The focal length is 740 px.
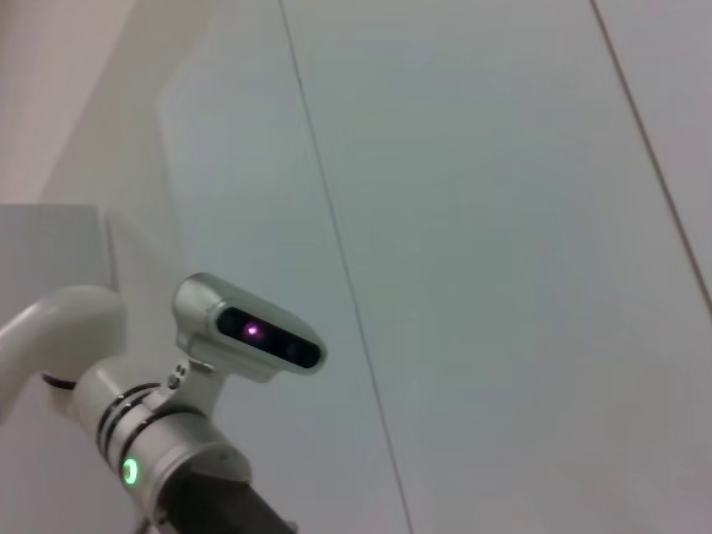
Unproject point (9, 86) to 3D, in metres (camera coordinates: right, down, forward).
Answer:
(-1.046, -0.545, 2.276)

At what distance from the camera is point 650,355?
1.712ft

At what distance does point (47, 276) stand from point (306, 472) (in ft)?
2.63

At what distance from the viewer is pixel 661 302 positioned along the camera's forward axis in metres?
0.52

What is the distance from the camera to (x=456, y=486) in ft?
2.23

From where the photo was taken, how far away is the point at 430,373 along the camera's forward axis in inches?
27.71

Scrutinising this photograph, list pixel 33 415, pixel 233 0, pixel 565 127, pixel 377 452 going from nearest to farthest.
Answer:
1. pixel 565 127
2. pixel 377 452
3. pixel 233 0
4. pixel 33 415

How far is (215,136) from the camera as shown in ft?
3.54

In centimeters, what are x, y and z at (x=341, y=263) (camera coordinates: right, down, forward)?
(-1.6, -0.4, 82.1)

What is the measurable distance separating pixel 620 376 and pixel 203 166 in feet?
2.44

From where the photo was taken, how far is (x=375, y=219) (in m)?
0.77

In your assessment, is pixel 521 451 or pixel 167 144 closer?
pixel 521 451

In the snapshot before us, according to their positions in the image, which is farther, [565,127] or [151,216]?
[151,216]

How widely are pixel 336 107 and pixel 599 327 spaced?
40.2cm

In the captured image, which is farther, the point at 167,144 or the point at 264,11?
the point at 167,144

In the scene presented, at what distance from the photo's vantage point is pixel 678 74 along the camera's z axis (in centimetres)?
50.4

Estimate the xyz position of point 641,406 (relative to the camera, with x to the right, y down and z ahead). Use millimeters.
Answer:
(202, 99, 528)

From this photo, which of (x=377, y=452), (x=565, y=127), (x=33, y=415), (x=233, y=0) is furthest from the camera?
(x=33, y=415)

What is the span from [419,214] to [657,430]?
0.964 ft

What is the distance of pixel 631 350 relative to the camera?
53.3cm

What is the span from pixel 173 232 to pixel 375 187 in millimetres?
545

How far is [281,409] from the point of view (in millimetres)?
935

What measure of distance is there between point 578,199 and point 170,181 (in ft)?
2.67
